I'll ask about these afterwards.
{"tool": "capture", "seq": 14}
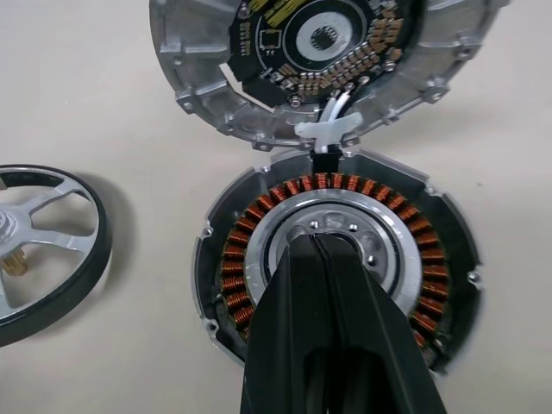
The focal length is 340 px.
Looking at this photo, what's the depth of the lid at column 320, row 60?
I'd say 10 centimetres.
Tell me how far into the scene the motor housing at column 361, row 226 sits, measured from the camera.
That's 12 centimetres.
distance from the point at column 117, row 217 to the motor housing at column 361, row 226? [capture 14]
That's roughly 12 centimetres.
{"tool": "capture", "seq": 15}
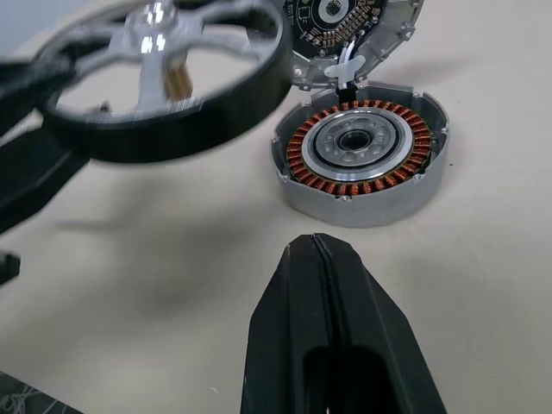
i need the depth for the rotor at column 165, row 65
The rotor at column 165, row 65 sits about 10 centimetres away.
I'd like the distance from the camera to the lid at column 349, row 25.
18 centimetres or so.
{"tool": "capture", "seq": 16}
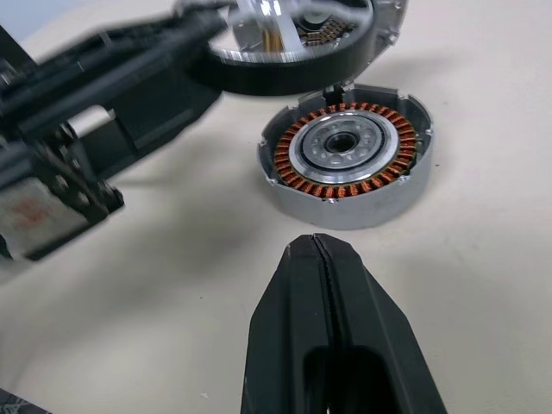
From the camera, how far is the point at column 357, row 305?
Looks like 7 centimetres.
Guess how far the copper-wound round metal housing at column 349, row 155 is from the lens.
Roughly 18 centimetres from the viewpoint.
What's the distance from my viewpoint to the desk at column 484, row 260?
15 centimetres from the camera.
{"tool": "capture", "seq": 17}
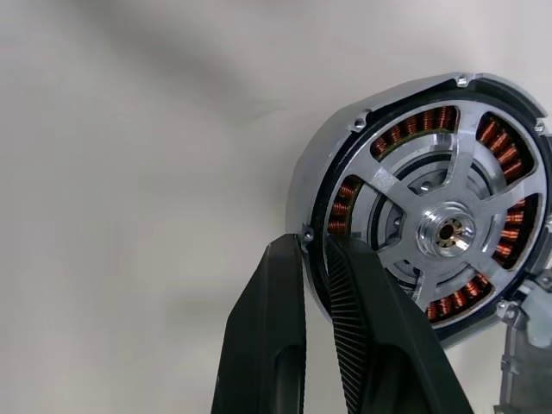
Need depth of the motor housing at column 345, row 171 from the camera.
Close to 9 centimetres.
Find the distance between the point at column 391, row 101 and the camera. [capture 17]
It's roughly 9 centimetres from the lens.
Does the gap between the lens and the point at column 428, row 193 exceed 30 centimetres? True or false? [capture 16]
False
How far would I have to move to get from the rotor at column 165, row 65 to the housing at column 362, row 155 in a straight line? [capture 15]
Close to 11 centimetres.
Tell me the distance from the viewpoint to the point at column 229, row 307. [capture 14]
The point at column 229, row 307 sits about 11 centimetres away.
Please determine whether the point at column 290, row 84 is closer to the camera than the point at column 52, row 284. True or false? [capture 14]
True
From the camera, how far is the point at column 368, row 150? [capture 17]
I'd estimate 9 centimetres.
